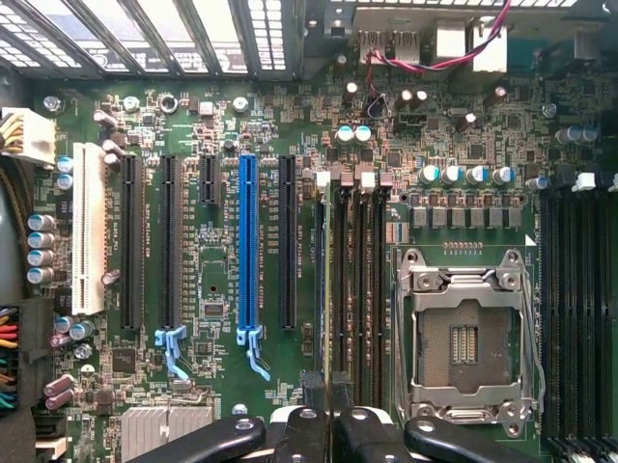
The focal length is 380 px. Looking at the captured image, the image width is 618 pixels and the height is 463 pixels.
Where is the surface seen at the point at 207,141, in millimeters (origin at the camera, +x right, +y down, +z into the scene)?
(-55, -51, 205)

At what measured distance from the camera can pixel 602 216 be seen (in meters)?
0.207

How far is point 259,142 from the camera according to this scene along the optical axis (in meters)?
0.205

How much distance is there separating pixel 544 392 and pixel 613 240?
9.2 centimetres

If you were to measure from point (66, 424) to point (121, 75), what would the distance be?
0.188 m

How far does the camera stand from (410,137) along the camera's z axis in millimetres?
208

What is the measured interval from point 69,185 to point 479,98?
225 millimetres

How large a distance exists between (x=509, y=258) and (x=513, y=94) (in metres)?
0.092

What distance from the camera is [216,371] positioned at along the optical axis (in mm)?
203

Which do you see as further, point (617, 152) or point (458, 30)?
point (617, 152)

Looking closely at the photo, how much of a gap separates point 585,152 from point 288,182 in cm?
16.8

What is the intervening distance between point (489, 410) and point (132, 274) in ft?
0.664

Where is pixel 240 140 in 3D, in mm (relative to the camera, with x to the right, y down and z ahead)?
(-36, -52, 205)

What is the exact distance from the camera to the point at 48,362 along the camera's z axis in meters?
0.195

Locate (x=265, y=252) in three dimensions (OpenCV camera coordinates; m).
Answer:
(-0.023, 0.009, 0.205)

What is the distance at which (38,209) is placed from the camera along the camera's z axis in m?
0.200

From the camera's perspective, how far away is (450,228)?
0.207 meters

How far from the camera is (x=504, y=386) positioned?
20.3 centimetres

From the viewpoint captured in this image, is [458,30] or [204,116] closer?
[458,30]

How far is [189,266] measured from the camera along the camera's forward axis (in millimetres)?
203
